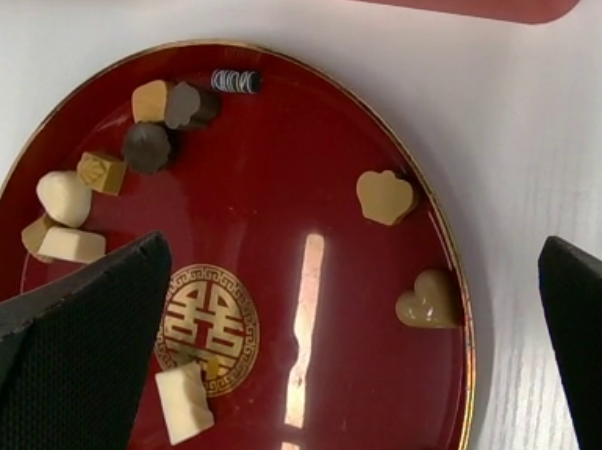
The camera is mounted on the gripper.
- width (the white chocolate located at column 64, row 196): 3.4 cm
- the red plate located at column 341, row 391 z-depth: 29.5 cm
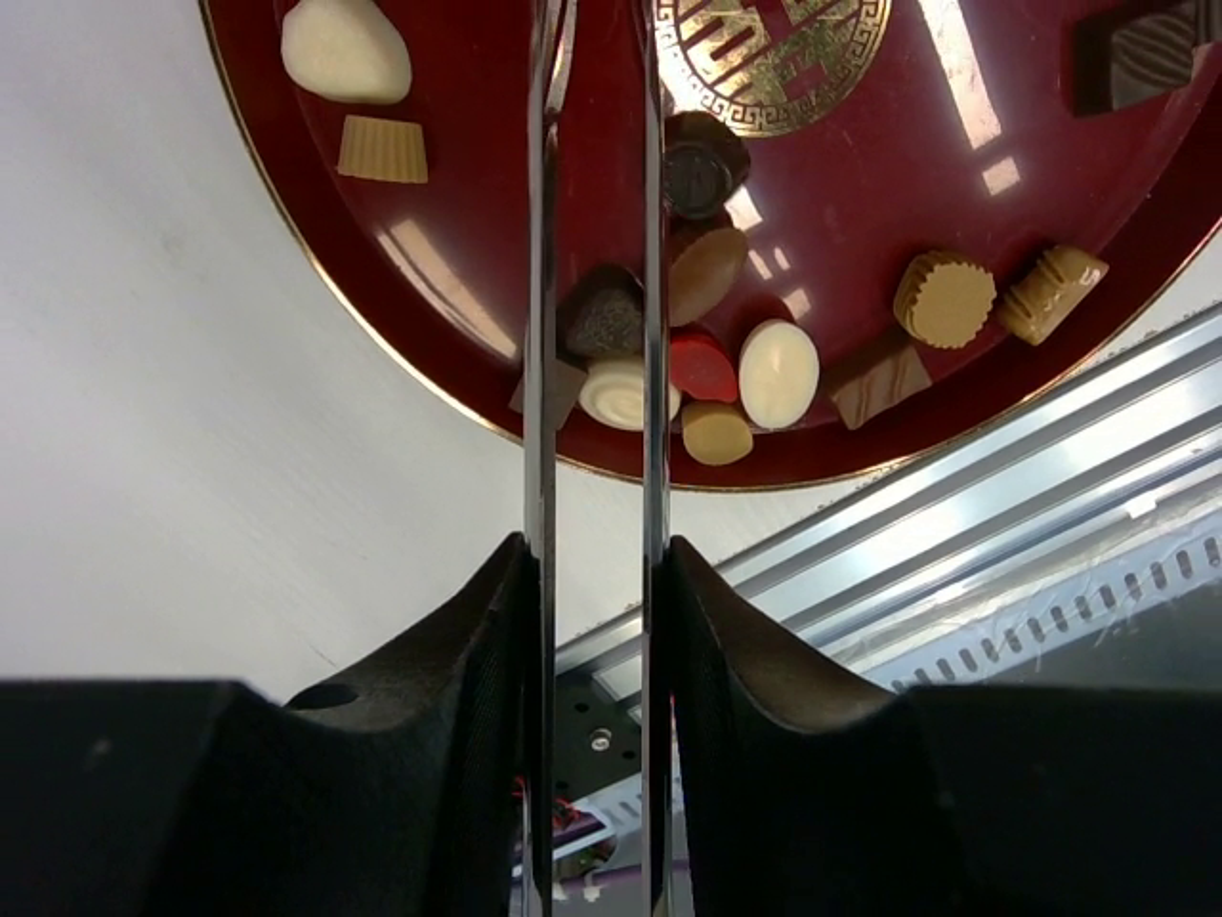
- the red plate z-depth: 23.1 cm
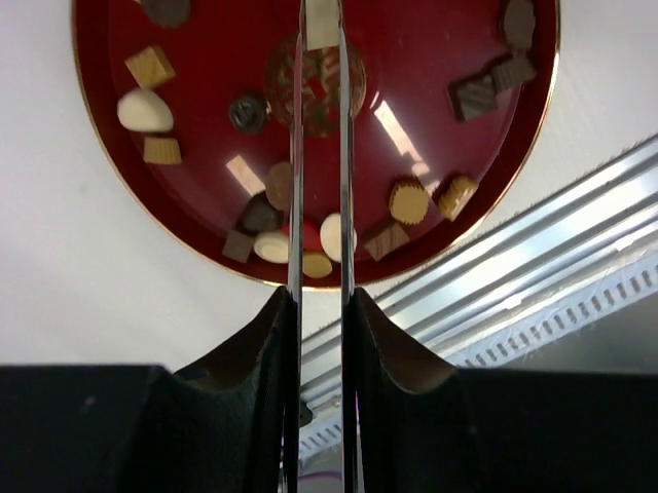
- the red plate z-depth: 26.2 cm
